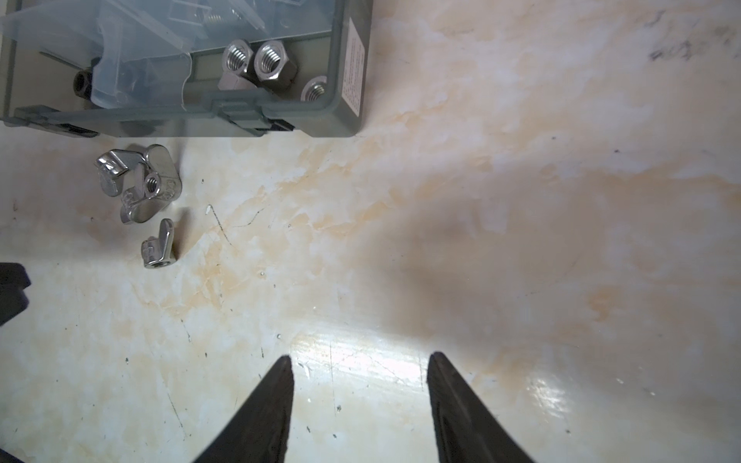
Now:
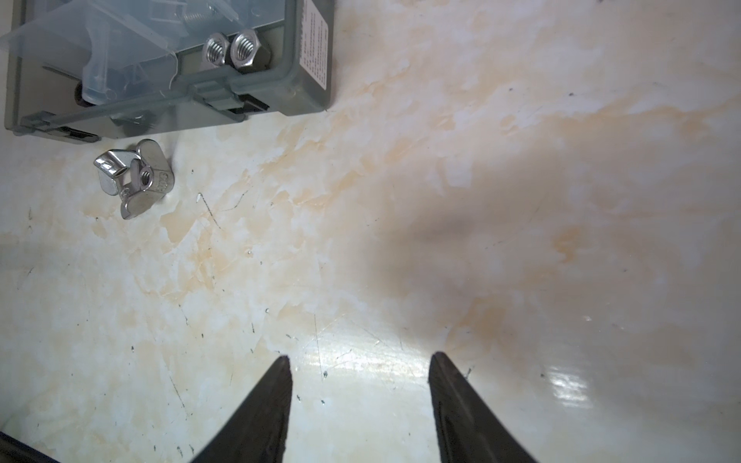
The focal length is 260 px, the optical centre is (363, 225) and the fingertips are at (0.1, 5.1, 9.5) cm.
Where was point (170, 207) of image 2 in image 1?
[176, 216]
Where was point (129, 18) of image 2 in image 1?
[144, 15]
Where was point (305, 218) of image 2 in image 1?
[325, 245]
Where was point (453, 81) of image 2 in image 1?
[493, 122]
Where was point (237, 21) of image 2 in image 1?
[263, 29]
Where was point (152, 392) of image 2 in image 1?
[147, 408]
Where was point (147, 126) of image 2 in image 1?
[153, 128]
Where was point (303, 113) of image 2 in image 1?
[330, 136]
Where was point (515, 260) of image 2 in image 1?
[547, 312]
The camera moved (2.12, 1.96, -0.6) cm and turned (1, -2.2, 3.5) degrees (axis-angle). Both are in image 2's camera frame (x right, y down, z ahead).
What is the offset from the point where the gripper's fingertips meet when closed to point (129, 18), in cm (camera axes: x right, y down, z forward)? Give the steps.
In image 1: (144, 15)
Lens distortion: small
With the camera's turn undone = (144, 15) rotated by (-1, 2.2, -3.5) degrees = (152, 42)
Parallax in y = 42 − 18 = 24 px
Pixels from centre = 42 − 225 = -183 px
Depth = (focal length × move down − pixels from centre × move ahead) ÷ parallax = (260 × 1.96 − (-183) × (-0.6)) ÷ 24 = (509.6 − 109.8) ÷ 24 = 399.8 ÷ 24 = 16.7 cm
Right of the camera ≈ -15.1 cm
Down from the camera ≈ -12.5 cm
From the fingertips = (right, down, depth) − fingertips = (-15.1, -12.5, 16.7) − (0.1, 5.1, 9.5) = (-15.2, -17.6, 7.2) cm
Between the fingers? no
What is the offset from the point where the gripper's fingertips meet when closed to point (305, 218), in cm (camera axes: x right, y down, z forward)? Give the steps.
In image 1: (325, 245)
Lens distortion: small
With the camera's turn undone = (325, 245) rotated by (-1, 2.2, -3.5) degrees = (337, 251)
Parallax in y = 251 − 218 = 33 px
Pixels from centre = 251 − 225 = 26 px
Depth = (focal length × move down − pixels from centre × move ahead) ÷ parallax = (260 × 1.96 − 26 × (-0.6)) ÷ 33 = (509.6 − (-15.6)) ÷ 33 = 525.2 ÷ 33 = 15.9 cm
Right of the camera = (x − centre x) × depth ÷ focal length = (305 − 363) × 15.9 ÷ 260 = -3.5 cm
Down from the camera = (y − centre y) × depth ÷ focal length = (218 − 225) × 15.9 ÷ 260 = -0.4 cm
From the fingertips = (right, down, depth) − fingertips = (-3.5, -0.4, 15.9) − (0.1, 5.1, 9.5) = (-3.6, -5.5, 6.4) cm
Between the fingers? no
